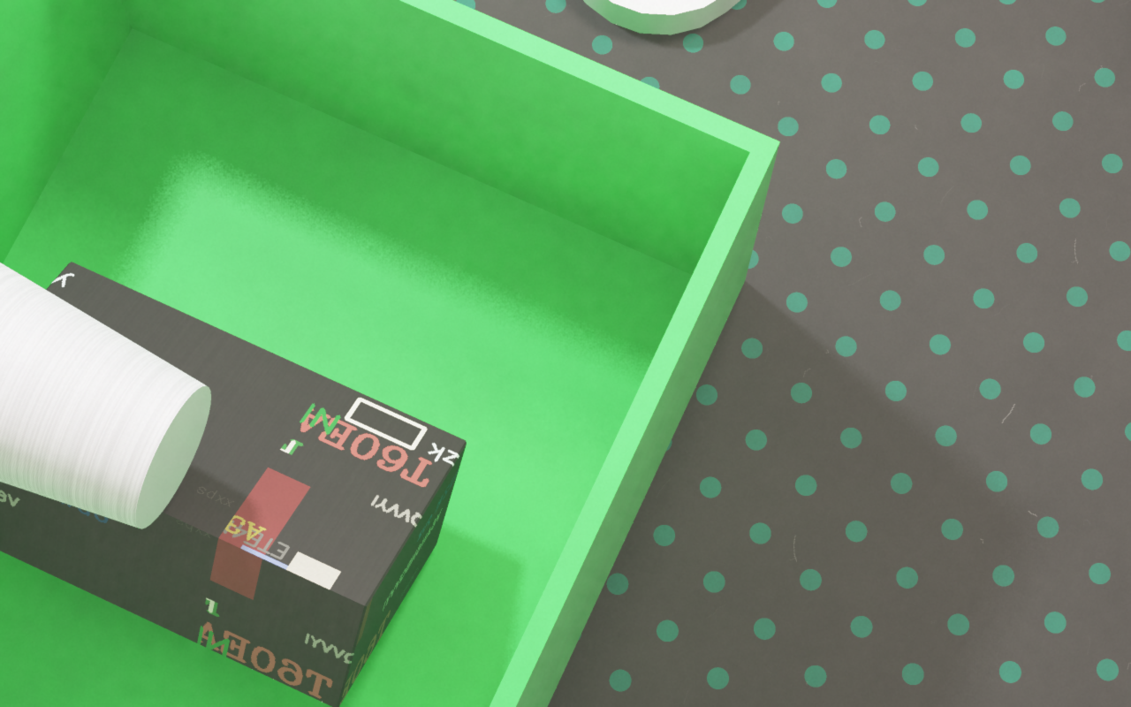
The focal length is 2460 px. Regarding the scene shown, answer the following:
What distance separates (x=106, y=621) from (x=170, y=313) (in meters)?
0.13

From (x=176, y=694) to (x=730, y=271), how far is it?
0.944 feet

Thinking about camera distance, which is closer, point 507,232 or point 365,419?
point 365,419

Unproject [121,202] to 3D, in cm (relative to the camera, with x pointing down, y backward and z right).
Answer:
(-6.5, -106.4, -19.2)

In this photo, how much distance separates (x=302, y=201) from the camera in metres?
1.06

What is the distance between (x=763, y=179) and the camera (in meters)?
0.90

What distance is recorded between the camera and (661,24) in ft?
3.54

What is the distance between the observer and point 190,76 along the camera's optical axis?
3.541 ft

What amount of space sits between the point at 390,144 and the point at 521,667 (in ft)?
1.01

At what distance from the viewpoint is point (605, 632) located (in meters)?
1.02

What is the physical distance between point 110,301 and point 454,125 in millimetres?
157

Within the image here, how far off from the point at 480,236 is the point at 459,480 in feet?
0.35

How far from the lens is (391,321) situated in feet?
3.44

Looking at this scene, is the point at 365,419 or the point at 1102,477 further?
the point at 1102,477

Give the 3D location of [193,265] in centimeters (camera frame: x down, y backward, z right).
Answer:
(-3.8, -105.6, -15.9)

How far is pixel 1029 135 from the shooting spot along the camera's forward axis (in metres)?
1.08

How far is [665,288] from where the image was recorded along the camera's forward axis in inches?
41.50

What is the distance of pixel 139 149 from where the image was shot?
1.07 m

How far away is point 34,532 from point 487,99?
243 mm

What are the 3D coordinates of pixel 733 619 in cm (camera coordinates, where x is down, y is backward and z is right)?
(11.0, -101.9, 7.0)
